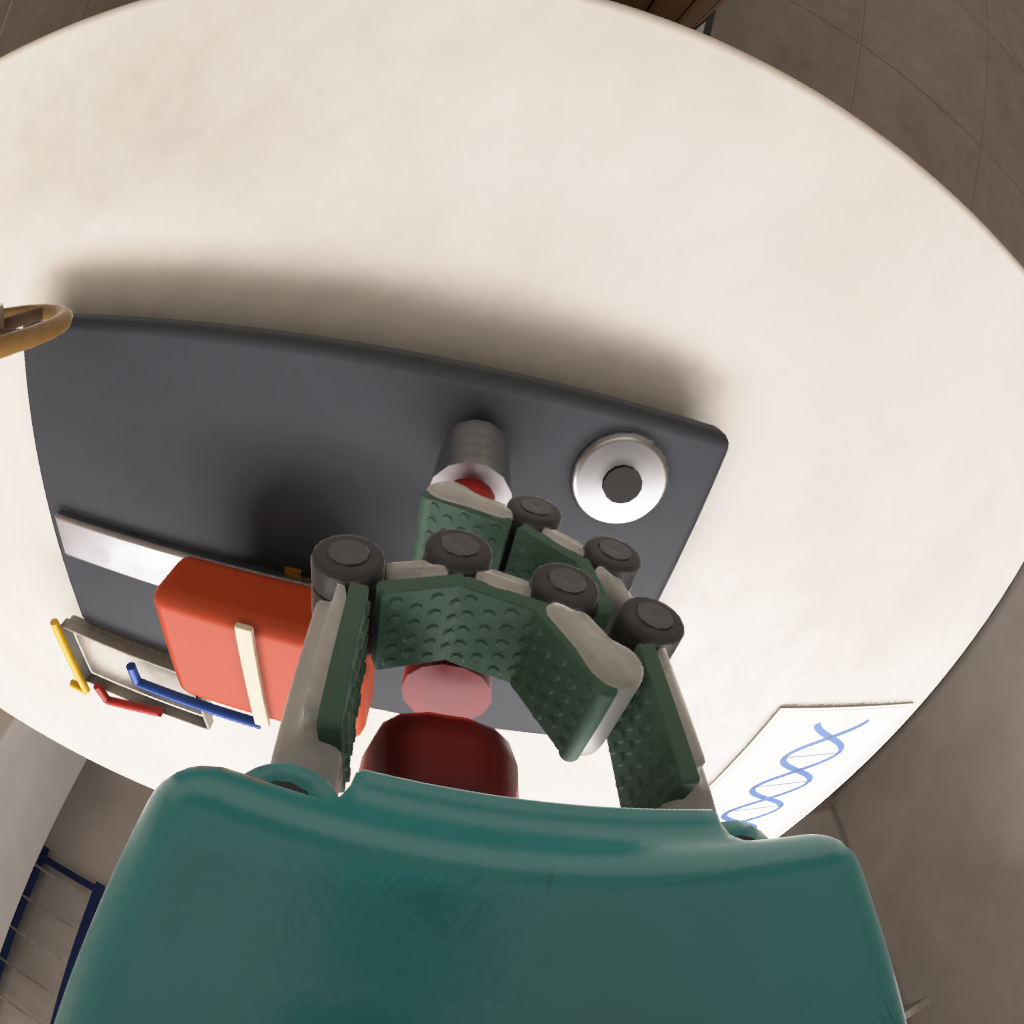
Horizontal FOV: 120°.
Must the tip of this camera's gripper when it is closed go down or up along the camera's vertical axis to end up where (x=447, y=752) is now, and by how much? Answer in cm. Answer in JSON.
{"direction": "down", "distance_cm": 4.3}

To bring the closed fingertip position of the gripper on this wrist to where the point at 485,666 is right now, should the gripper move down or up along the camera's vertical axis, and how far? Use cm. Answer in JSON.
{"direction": "down", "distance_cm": 3.4}

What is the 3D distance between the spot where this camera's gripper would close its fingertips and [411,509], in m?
0.135

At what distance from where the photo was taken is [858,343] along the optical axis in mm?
256

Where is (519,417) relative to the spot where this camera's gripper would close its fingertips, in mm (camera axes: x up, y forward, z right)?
(48, 96, 0)

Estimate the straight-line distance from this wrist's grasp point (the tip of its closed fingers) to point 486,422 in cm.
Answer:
9.9

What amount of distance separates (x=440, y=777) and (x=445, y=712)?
0.039m

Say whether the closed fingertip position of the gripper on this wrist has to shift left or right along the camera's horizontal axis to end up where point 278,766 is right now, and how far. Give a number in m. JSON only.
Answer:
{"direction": "left", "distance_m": 0.032}

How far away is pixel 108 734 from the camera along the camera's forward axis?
1.604 feet

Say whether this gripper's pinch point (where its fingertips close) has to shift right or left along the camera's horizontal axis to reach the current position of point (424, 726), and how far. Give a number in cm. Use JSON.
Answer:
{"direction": "left", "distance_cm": 2.0}

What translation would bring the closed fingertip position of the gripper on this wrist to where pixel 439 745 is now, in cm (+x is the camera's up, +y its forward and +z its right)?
(-4.2, -6.9, -1.6)

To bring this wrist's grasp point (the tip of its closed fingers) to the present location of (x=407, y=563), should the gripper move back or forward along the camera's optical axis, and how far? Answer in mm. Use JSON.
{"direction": "back", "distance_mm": 53}

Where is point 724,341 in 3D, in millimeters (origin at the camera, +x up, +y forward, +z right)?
(102, 260, 127)

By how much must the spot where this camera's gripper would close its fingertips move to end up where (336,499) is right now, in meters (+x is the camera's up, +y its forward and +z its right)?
(0.007, 0.117, -0.104)

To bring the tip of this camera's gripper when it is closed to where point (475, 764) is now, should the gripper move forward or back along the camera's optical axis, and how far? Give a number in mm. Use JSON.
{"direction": "back", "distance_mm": 71}

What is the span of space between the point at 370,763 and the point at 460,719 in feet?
0.067

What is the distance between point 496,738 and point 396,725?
0.019 m

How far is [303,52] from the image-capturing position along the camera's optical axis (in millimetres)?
168

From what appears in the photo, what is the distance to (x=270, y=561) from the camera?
28.8 centimetres

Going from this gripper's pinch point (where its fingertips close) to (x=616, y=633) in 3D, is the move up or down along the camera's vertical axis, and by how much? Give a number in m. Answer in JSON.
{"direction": "down", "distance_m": 0.025}
